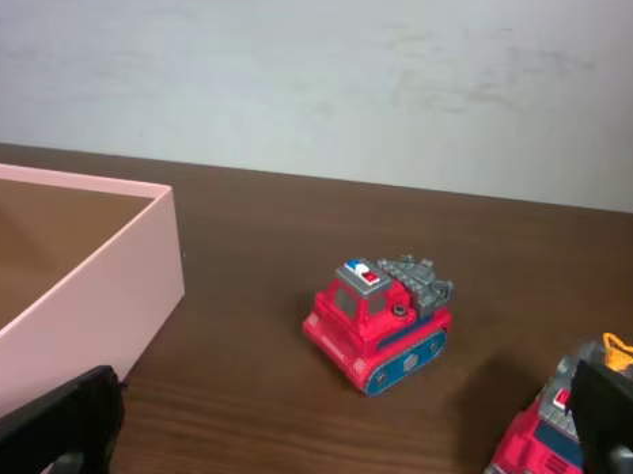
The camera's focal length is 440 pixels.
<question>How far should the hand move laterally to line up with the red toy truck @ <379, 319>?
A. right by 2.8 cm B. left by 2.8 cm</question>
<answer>A.</answer>
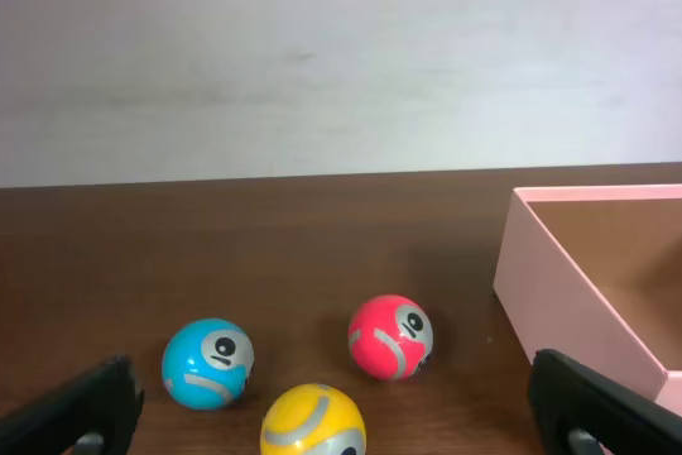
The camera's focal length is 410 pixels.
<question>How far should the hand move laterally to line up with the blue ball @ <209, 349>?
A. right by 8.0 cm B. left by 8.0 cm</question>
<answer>B.</answer>
